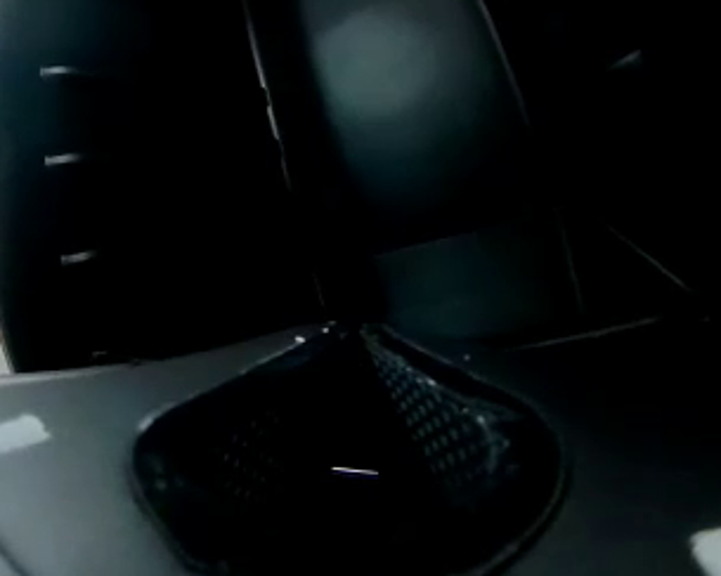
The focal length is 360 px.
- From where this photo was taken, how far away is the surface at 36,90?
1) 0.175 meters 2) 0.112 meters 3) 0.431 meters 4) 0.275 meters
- 1)
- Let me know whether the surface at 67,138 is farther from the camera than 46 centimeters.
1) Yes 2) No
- 2)
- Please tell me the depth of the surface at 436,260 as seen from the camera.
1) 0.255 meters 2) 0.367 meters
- 2)
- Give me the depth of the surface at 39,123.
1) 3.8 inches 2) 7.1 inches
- 2)
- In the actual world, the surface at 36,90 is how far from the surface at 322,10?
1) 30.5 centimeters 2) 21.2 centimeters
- 1)
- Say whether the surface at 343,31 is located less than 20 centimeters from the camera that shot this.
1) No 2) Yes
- 1)
